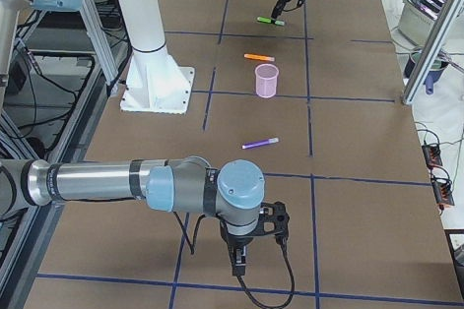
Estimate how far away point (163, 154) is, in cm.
129.7
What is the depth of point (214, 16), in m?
1.808
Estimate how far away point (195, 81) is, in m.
1.520
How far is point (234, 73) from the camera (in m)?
1.559
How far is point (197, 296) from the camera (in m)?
1.005
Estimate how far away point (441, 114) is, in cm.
155.9
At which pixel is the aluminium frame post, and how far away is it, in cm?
(449, 18), 112.9 cm
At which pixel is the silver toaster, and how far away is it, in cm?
(420, 10), 177.0 cm
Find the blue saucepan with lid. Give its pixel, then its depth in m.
(440, 61), 1.625 m
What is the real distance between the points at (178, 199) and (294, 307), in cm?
55.3
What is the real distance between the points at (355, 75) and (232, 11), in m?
0.733
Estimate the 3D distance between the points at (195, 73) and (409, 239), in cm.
105.0
